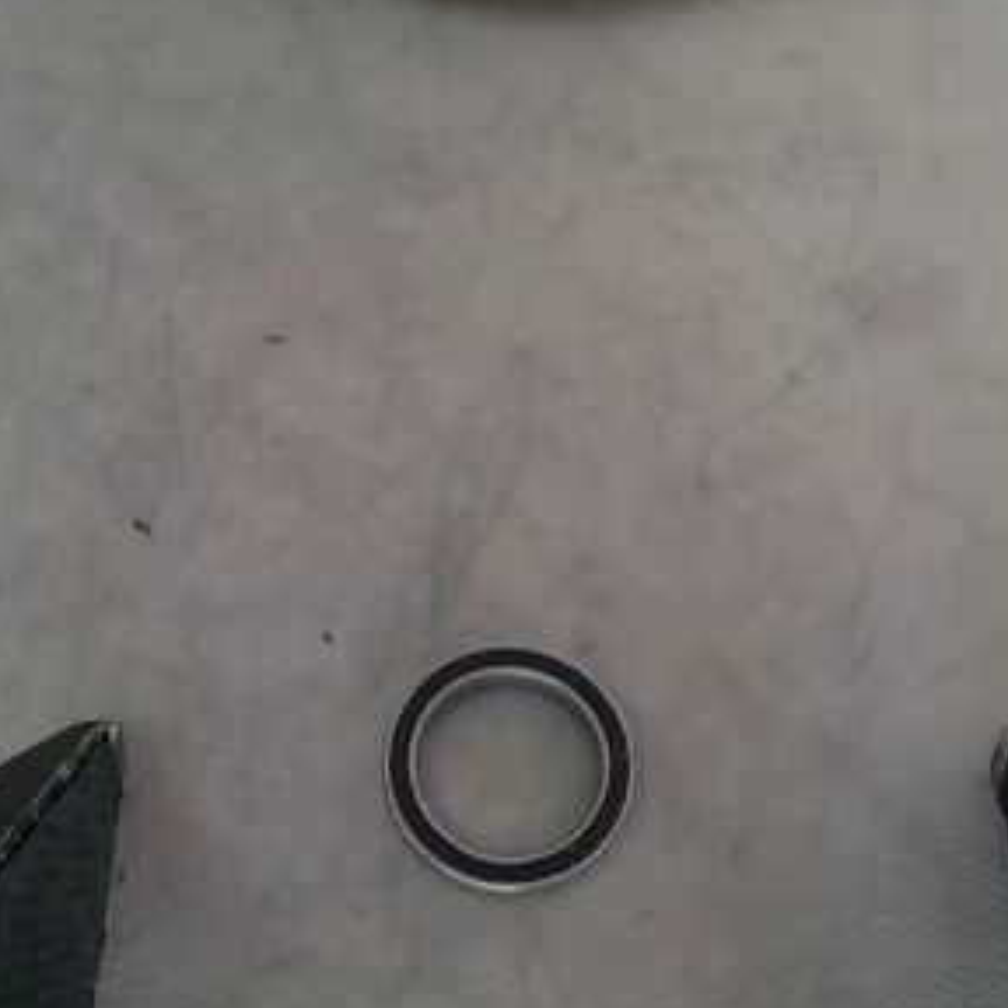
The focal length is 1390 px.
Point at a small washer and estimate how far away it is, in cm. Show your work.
Position in the image: (495, 670)
Endpoints: (423, 682), (596, 855)
Apparent size = √((596 - 423)² + (855 - 682)²) = 245 px
True size ≈ 1.9 cm
Depth = focal length × true size / apparent size = 1390 × 1.9 / 245 = 10.8 cm
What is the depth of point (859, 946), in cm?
10.2
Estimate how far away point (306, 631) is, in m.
0.113
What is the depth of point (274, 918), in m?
0.103
